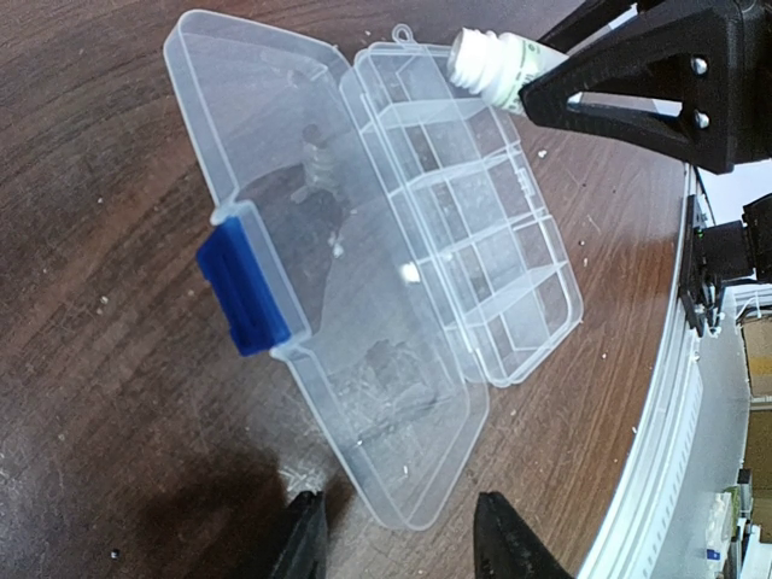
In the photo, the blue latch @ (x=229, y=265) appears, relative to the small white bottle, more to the left.
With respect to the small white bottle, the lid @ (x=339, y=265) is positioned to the left in the frame.
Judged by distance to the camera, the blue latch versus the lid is closer.
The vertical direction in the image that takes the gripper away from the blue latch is down.
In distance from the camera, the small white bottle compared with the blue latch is farther.
